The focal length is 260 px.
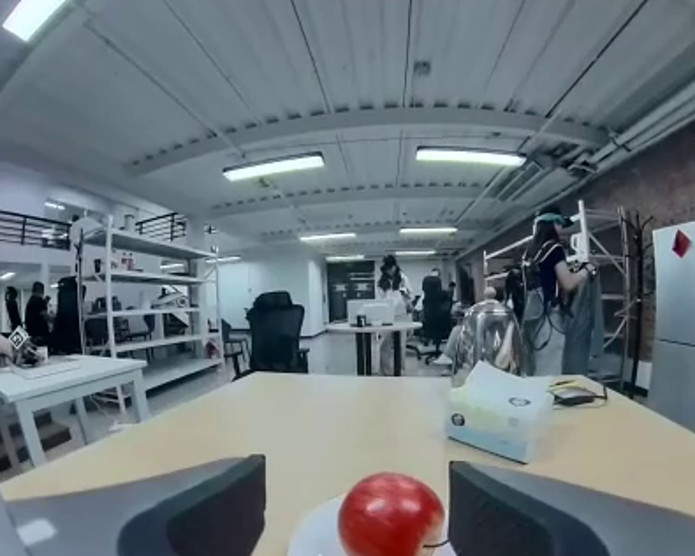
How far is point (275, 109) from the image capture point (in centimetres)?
244.7

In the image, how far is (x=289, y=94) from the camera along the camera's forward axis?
2.248m

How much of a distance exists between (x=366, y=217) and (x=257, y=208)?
1.900m

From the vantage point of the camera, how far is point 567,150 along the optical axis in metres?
2.618

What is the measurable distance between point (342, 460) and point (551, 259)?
174.0 centimetres

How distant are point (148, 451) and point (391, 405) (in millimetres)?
446

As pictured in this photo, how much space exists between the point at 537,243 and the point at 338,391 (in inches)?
64.61

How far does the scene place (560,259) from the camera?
141.3 cm

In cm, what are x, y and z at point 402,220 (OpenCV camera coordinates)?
(98.5, -106.1, 488.7)

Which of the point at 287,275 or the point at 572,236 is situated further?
the point at 287,275

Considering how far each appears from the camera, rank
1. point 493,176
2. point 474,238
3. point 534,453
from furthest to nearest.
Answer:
point 474,238 > point 493,176 > point 534,453

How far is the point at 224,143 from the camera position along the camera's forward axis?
267.1 centimetres

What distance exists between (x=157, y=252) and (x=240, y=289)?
197.4cm

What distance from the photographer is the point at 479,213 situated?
467.1 cm

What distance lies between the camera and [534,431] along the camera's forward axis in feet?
0.807

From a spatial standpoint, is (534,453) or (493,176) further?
(493,176)

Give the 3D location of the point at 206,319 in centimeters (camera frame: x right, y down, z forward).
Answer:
(-237.0, 62.7, 418.7)

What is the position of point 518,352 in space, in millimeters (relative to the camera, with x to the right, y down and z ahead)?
(310, 125, 418)

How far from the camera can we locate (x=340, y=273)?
5016 mm

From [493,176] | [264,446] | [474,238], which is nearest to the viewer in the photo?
[264,446]

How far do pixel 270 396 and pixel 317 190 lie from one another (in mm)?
4185

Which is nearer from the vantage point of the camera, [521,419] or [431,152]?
[521,419]

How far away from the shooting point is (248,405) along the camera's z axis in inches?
20.26
